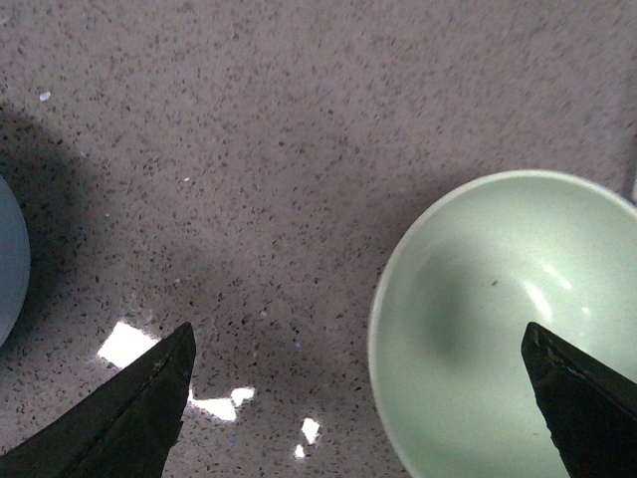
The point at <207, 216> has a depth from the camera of 189 millimeters.
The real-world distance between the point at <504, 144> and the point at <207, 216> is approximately 159 millimeters.
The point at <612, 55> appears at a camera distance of 230 millimeters.
